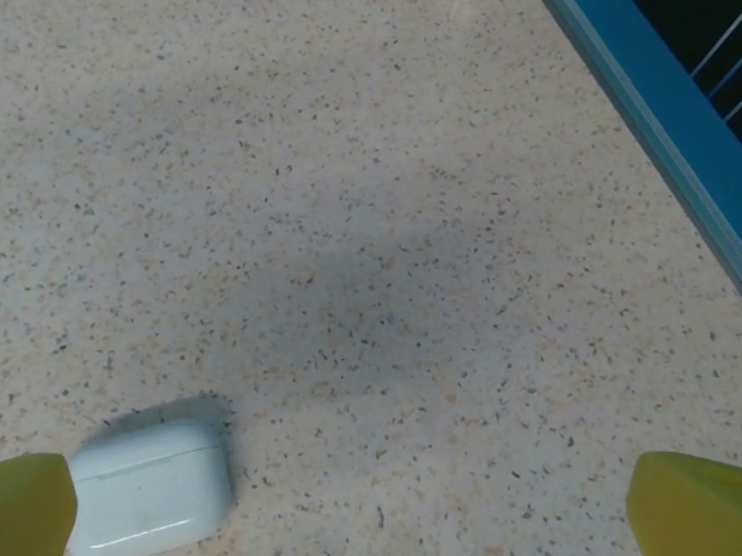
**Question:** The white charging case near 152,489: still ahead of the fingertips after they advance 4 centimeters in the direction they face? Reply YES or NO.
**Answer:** YES

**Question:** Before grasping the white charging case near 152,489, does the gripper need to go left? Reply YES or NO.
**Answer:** YES

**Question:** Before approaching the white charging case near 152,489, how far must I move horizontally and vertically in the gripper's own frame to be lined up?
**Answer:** left 6.9 centimeters, down 8.5 centimeters

